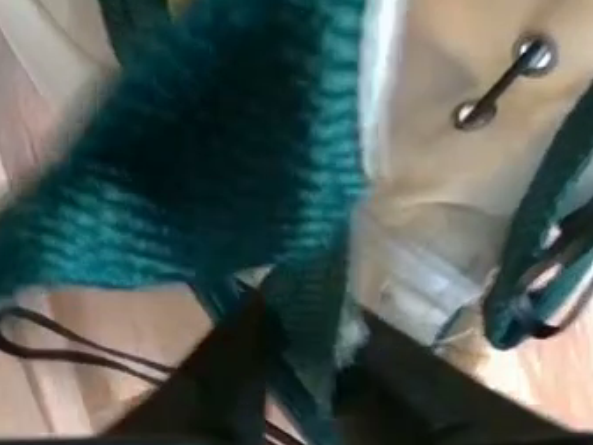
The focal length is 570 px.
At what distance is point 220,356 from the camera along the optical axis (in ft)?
0.25

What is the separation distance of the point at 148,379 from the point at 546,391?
0.424 ft

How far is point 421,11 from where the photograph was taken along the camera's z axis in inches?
7.01

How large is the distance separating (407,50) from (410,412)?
0.14 m

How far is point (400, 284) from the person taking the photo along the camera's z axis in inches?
6.94

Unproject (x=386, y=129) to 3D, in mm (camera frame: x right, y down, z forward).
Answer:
(27, -28, 175)

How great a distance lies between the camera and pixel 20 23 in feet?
0.52

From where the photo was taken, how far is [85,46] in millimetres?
163

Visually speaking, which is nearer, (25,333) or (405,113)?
(25,333)

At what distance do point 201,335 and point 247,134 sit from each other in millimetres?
103

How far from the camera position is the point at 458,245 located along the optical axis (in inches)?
6.99

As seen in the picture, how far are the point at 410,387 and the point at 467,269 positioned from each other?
11.5cm

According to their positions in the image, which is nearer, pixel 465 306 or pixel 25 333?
pixel 25 333

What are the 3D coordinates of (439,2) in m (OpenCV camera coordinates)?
(0.043, -0.068, 0.178)

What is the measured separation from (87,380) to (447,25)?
5.98 inches

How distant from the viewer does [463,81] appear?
17.9 cm

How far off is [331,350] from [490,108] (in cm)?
11.9

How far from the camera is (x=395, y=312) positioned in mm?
177

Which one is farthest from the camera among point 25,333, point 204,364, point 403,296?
point 403,296

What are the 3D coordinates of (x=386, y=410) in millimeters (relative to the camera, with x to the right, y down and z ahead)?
(11, 23, 70)

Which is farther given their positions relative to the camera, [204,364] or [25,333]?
[25,333]

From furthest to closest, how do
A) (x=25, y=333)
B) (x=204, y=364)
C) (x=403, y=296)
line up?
(x=403, y=296) → (x=25, y=333) → (x=204, y=364)

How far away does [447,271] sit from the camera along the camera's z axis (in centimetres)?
17.7
